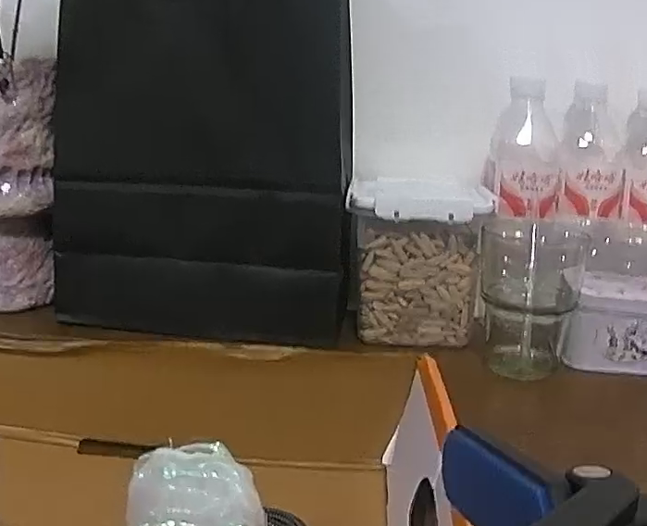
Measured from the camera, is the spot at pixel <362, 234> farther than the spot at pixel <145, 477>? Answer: Yes
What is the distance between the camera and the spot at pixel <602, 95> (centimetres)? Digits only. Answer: 59.6
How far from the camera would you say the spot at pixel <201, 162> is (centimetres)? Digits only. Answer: 56.6
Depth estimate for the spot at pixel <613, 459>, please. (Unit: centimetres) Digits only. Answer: 39.9
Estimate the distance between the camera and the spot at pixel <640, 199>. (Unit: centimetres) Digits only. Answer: 59.0
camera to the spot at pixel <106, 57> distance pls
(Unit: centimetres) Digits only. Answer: 55.9
